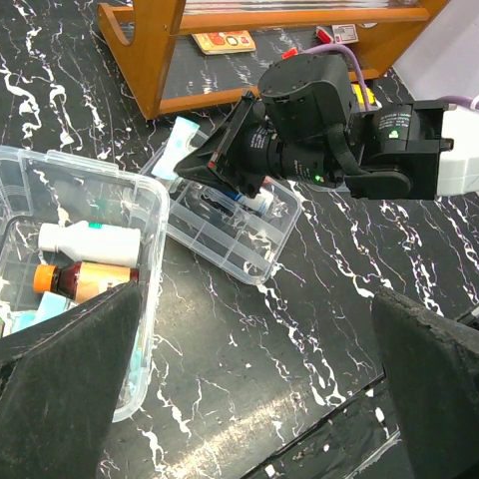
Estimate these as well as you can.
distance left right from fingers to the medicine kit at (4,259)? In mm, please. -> Left by 266 mm
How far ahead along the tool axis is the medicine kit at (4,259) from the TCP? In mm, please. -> 165 mm
